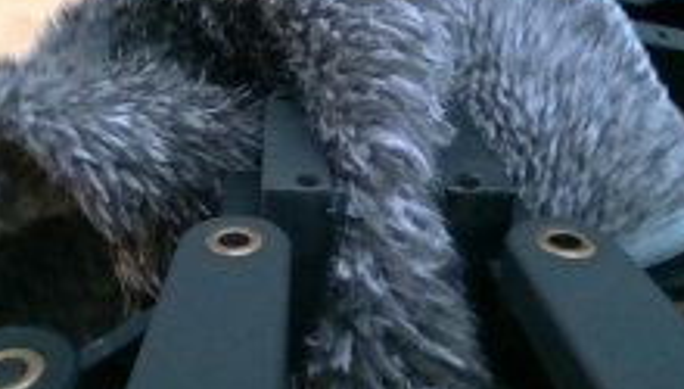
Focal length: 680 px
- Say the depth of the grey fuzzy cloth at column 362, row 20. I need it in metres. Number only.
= 0.093
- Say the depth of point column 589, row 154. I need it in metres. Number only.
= 0.102
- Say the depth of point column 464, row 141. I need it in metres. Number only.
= 0.093
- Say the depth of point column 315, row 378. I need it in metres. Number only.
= 0.081
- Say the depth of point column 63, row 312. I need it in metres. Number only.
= 0.134
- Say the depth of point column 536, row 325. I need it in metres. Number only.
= 0.070
